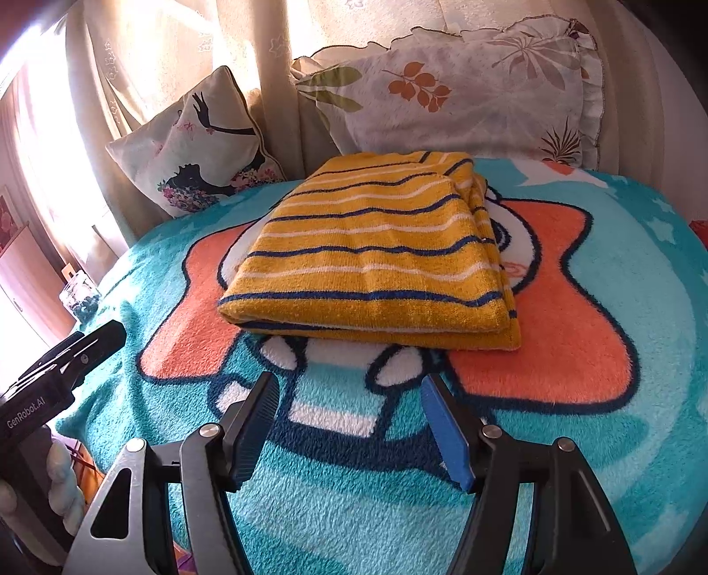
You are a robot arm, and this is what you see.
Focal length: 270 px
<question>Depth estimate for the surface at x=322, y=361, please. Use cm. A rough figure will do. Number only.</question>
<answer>18</answer>
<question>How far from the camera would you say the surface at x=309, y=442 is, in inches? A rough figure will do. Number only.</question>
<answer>5</answer>
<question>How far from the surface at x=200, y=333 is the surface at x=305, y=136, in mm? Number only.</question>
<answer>401</answer>
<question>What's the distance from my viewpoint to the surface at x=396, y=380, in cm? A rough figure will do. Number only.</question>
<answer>16</answer>
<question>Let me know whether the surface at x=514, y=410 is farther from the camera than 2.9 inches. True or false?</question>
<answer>true</answer>
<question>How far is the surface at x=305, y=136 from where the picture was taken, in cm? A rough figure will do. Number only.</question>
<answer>43</answer>
